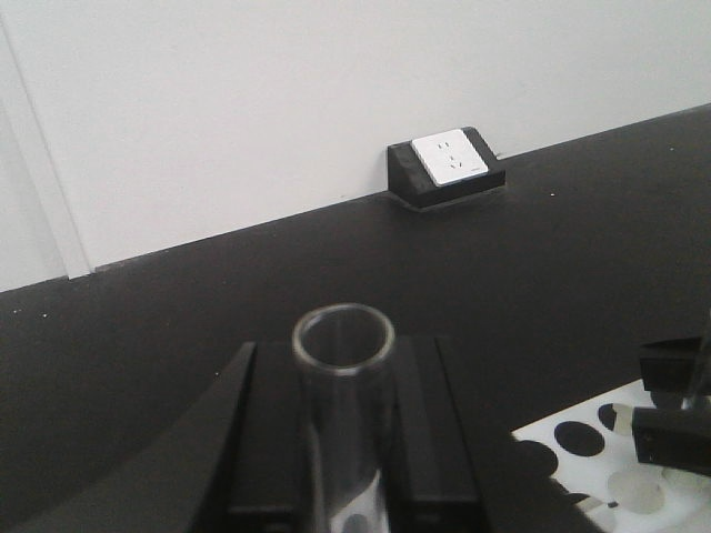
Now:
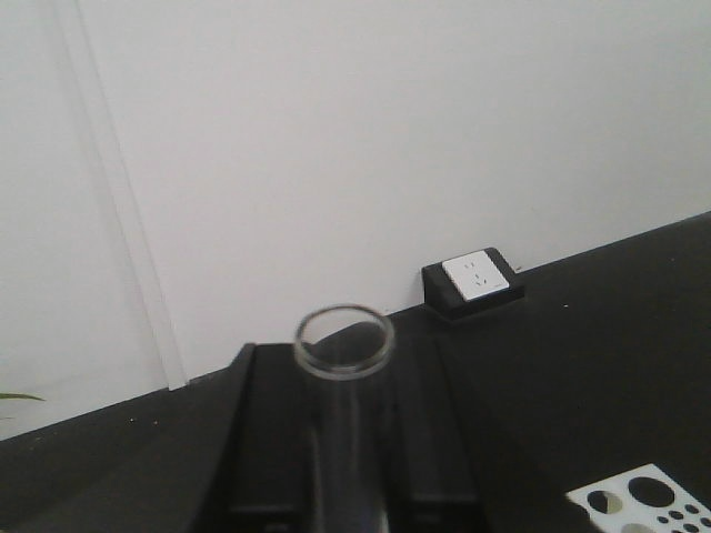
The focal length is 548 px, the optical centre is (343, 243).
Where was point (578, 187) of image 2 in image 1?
[575, 58]
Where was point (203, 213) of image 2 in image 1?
[102, 51]
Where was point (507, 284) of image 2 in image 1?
[485, 169]
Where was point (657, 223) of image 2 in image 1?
[655, 111]
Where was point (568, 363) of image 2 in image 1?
[555, 256]
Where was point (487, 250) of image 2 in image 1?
[464, 129]
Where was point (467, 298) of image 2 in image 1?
[438, 182]
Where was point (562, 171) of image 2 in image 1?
[560, 37]
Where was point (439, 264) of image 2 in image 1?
[408, 143]
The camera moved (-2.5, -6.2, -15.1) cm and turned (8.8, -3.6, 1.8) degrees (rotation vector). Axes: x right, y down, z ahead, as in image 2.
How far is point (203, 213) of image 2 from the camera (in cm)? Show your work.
In image 1: (102, 51)
Lens distortion: small
Corrected for the turn = (102, 51) rotated by (-8.8, 3.6, -1.8) degrees = (146, 151)
Shift in y = 151 - 213 = -62 px
Pixels from centre = 151 - 243 = -92 px
Depth = (focal length * move down - pixels from centre * move ahead) / shift = (548 * (-6.2) - (-92) * (-15.1)) / (-62) = (-3397.6 - 1389.2) / (-62) = -4786.8 / (-62) = 77.2 cm
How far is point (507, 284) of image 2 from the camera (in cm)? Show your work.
In image 1: (485, 169)
Lens distortion: small
Corrected for the turn = (485, 169) rotated by (-8.8, 3.6, -1.8) degrees = (520, 248)
Shift in y = 248 - 284 = -36 px
Pixels from centre = 248 - 243 = 5 px
Depth = (focal length * move down - pixels from centre * move ahead) / shift = (548 * (-6.2) - 5 * (-15.1)) / (-36) = (-3397.6 - (-75.5)) / (-36) = -3322.1 / (-36) = 92.3 cm
